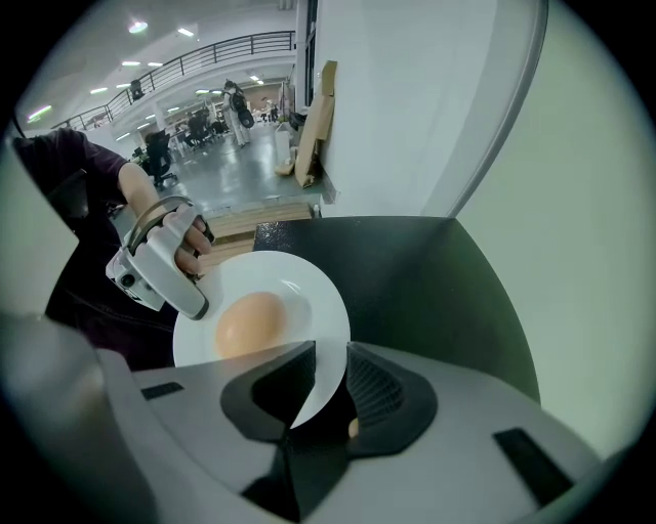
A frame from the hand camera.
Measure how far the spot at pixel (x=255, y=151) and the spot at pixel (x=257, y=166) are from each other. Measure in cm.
approximately 74.6 centimeters
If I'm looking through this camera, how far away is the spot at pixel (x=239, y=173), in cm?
approximately 181.2 centimeters
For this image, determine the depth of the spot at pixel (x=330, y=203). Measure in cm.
approximately 148.1 centimeters
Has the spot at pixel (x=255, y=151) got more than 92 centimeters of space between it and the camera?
yep
